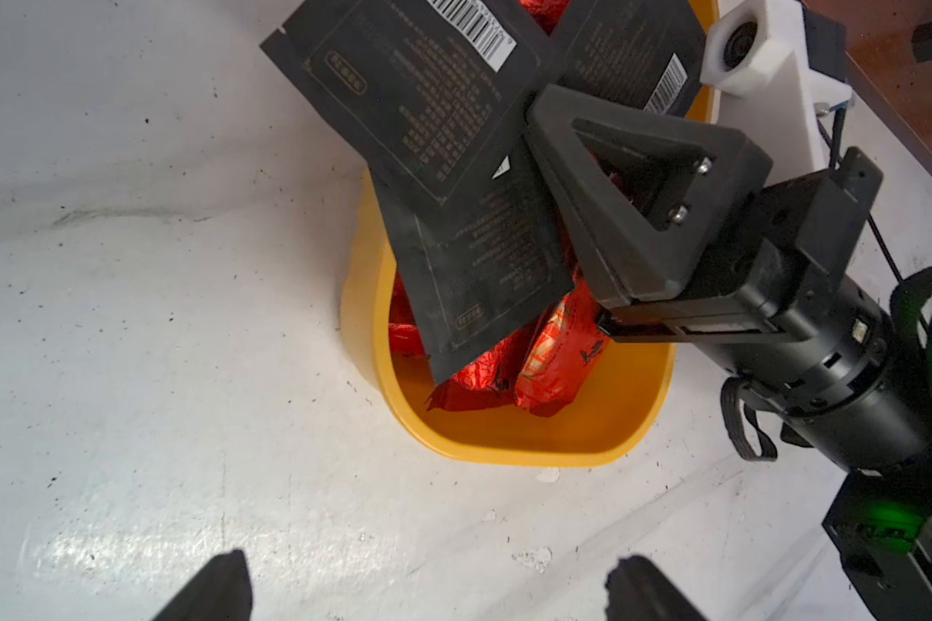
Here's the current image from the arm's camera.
How much space is there between your fingertips and the red sachets near (550, 364) in cm? Format: JSON
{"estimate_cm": 15.3}
